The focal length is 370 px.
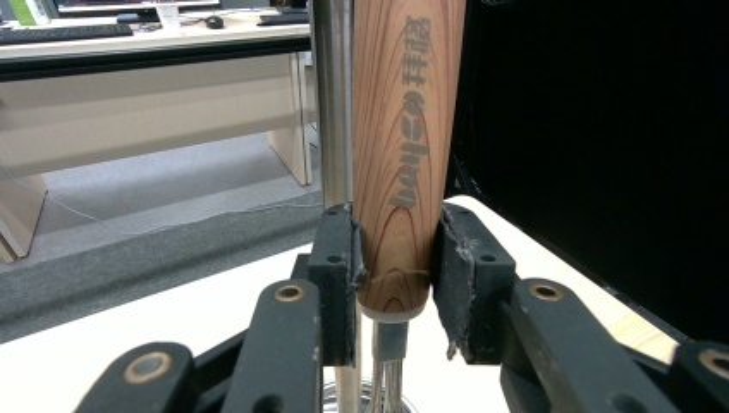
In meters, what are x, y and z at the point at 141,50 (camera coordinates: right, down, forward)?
(-0.535, -0.375, 0.889)

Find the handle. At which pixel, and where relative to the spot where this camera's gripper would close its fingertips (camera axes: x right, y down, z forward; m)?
[404, 155], offset (0.000, -0.020, -0.023)

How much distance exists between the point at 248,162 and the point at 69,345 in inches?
66.30

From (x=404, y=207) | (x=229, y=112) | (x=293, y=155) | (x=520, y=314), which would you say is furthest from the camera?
(x=293, y=155)

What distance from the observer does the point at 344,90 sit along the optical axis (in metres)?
0.141

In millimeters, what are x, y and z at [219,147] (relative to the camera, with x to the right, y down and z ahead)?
(-846, -347, 2164)

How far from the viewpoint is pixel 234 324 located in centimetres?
44.4

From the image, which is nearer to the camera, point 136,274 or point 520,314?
point 520,314

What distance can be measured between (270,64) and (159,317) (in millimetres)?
1233

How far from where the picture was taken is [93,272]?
1.319 metres

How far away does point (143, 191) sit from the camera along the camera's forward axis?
1.752m

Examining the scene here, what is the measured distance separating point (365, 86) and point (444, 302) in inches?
2.25

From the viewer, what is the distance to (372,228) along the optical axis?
0.097m

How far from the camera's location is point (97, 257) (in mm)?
1383

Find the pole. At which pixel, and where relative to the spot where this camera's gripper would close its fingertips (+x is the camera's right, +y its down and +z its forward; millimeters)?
[332, 104], offset (-22, -47, 30)

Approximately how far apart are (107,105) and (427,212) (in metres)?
1.497

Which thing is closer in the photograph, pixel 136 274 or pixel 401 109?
pixel 401 109

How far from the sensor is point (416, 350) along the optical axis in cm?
42.9

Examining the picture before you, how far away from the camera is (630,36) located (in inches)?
29.15
